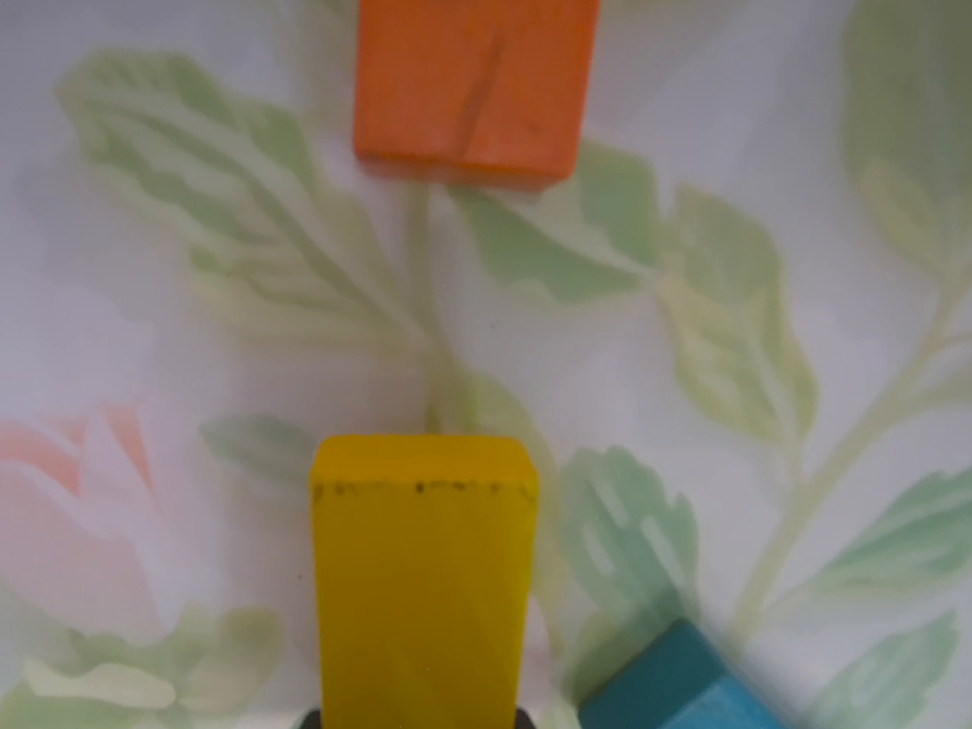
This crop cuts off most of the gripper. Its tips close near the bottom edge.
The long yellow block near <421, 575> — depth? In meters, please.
approx. 0.070 m
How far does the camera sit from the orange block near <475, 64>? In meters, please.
approx. 0.063 m
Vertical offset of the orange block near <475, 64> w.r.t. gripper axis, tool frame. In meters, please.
0.096 m up
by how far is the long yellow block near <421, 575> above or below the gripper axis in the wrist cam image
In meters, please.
0.039 m up
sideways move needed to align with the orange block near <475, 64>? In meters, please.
0.006 m right
